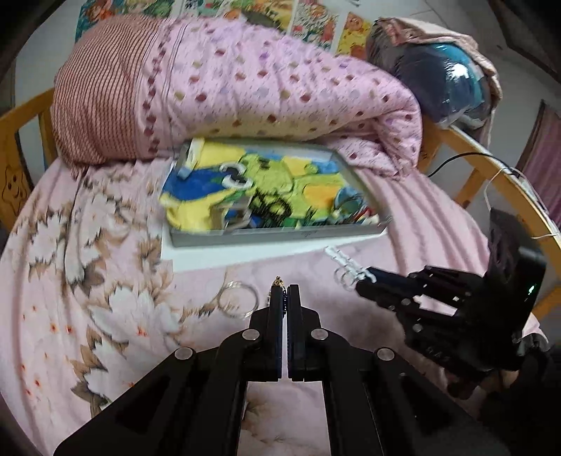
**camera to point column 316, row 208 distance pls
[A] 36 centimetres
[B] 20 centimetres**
A

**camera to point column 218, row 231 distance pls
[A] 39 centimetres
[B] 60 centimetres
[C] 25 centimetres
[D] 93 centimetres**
C

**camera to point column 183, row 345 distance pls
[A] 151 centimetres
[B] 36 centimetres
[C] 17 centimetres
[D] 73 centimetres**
C

